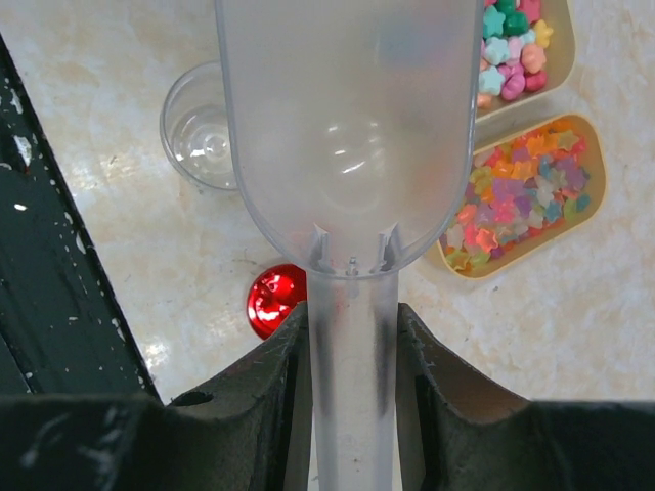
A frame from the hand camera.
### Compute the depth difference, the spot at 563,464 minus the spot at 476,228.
-34.0 cm.

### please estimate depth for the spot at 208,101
21.5 cm.

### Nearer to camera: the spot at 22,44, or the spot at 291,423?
The spot at 291,423.

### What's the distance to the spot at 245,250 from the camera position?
34.2 cm.

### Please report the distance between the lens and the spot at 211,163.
21.7 cm.

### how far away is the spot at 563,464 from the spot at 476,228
35.9 cm.

